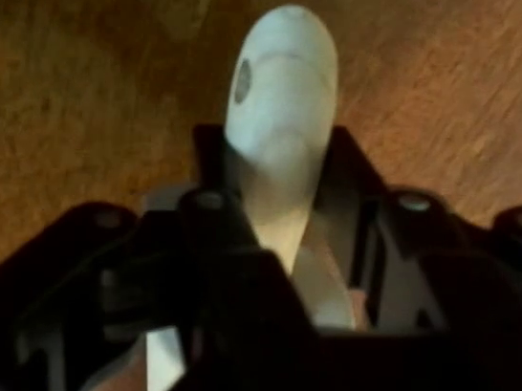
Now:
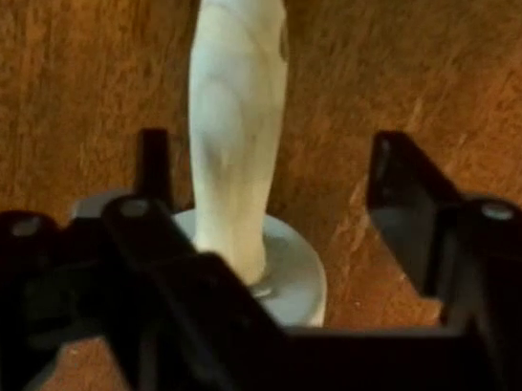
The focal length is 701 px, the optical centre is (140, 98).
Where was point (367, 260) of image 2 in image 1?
hidden
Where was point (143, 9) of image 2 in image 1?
[39, 40]
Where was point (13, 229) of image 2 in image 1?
on the gripper
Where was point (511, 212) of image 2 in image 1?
on the gripper
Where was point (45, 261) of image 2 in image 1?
on the gripper
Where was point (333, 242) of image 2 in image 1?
hidden
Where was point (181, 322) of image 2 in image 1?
on the gripper
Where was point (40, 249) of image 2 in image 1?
on the gripper
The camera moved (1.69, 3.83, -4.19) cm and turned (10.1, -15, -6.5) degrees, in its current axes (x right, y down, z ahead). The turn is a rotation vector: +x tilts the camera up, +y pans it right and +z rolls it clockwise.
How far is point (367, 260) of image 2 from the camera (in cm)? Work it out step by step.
Match in image 1: hidden, so can't triangulate
Depth by eye ≈ 24.3 cm
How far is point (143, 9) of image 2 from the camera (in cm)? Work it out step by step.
Match in image 1: (39, 40)
Lens distortion: small
Without the rotation = (39, 40) rotated by (-10.1, 15, 6.5) degrees = (224, 164)
Disparity in y = 164 − 9 = 155 px
Pixels from centre = 164 − 98 = 66 px
Depth = (focal length × move down − pixels from centre × move ahead) / disparity = (701 × 3.83 − 66 × (-4.19)) / 155 = (2684.83 − (-276.54)) / 155 = 2961.37 / 155 = 19.1 cm
